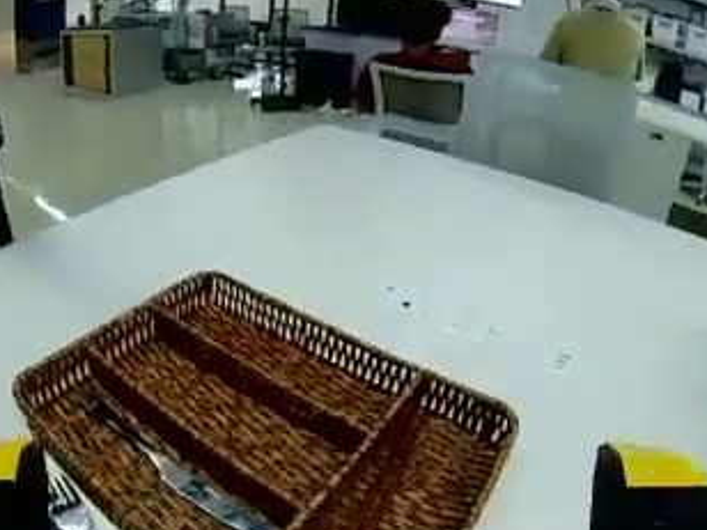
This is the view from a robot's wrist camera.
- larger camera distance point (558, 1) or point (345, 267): Point (558, 1).
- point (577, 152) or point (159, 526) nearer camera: Point (159, 526).
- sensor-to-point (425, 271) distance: 68.5cm.
